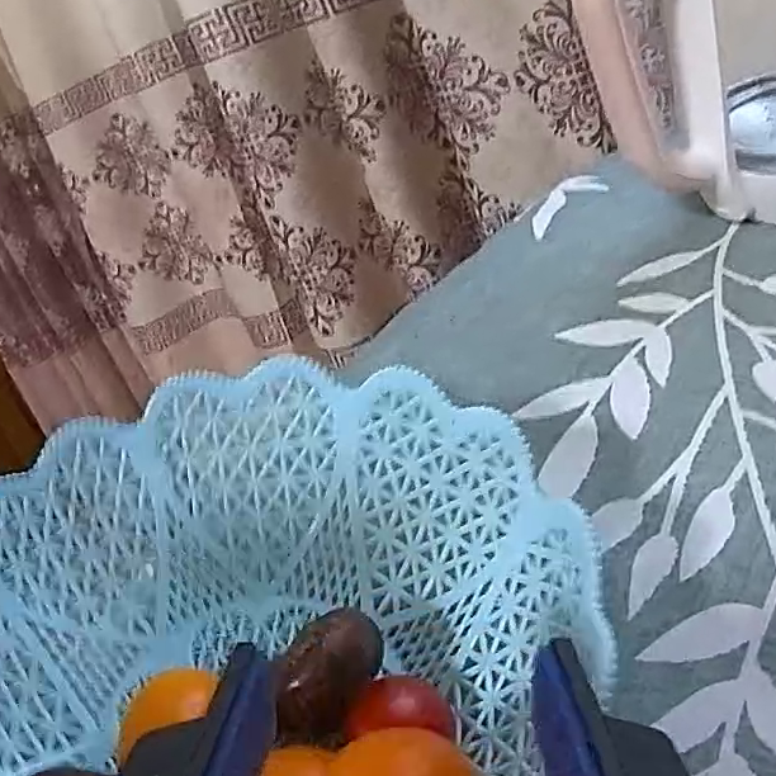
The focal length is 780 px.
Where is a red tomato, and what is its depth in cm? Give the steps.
Location: (392, 704)
Edges: (351, 708), (450, 708)
Size in pixels = 450 - 351 = 99 px
True size ≈ 2.5 cm
Depth = focal length × true size / size in pixels = 780 × 2.5 / 99 = 19.7 cm
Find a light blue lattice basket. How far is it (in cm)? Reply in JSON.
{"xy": [271, 498], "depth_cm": 26.6}
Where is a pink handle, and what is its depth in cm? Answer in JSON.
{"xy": [602, 23], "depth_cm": 28.6}
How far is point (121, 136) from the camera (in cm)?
105.5
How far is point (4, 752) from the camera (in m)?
0.21
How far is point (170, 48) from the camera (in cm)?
84.6
